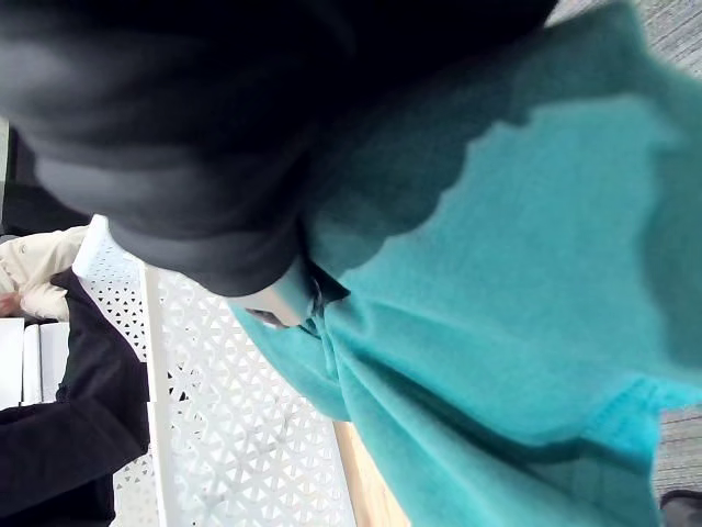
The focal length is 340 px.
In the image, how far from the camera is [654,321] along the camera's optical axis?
67 mm

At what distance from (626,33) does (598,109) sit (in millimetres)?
13

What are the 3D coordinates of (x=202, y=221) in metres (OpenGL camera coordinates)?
(-0.024, 0.011, -0.063)

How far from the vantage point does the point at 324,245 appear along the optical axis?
0.087 meters

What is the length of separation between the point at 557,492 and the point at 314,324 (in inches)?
2.97

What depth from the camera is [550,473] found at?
0.269 ft

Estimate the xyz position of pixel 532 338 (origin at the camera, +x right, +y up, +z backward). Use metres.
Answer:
(0.043, -0.013, -0.076)

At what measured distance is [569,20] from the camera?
6.5 cm

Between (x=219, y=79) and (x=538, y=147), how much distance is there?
0.062m

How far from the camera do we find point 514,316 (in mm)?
76

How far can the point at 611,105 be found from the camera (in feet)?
0.215

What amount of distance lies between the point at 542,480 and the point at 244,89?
103 millimetres

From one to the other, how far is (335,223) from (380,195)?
0.041ft

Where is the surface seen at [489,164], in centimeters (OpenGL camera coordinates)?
(3.3, 2.5, -7.3)

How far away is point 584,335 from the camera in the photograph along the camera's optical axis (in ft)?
0.237

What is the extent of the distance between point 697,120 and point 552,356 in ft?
0.168

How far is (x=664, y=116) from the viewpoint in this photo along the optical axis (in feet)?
0.206

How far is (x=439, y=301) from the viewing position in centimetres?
7.9

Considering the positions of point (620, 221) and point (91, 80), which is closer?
point (91, 80)

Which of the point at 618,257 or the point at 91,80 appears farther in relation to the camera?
the point at 618,257
